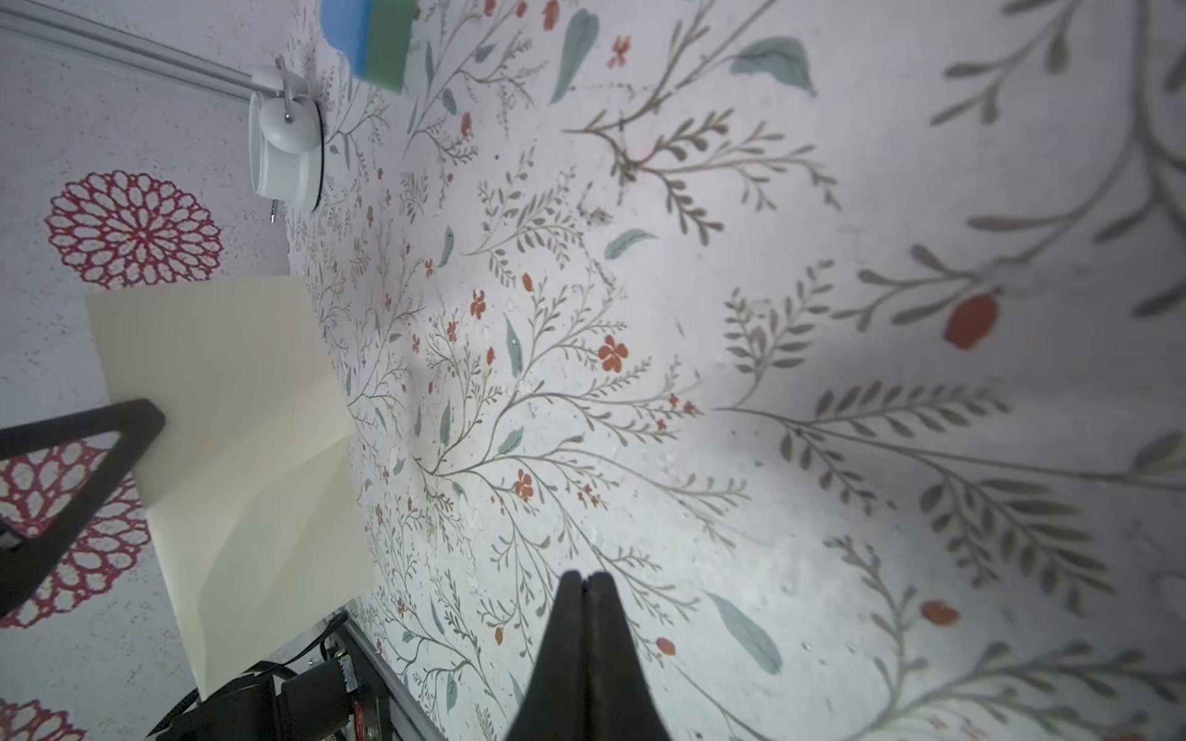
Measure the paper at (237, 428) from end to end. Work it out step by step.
Real span ≈ 19.9 cm
Opposite edges: (194, 282), (298, 634)
Span in pixels = √((298 − 194)² + (634 − 282)²) = 367 px
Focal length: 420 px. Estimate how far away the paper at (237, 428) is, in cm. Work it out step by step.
Depth = focal length × real span ÷ span in pixels = 420 × 19.9 ÷ 367 = 22.8 cm
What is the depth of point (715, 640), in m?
0.134
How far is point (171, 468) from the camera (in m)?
0.211
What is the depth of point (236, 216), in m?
0.663
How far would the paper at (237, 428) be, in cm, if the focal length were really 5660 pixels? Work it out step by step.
Depth = focal length × real span ÷ span in pixels = 5660 × 19.9 ÷ 367 = 306.9 cm
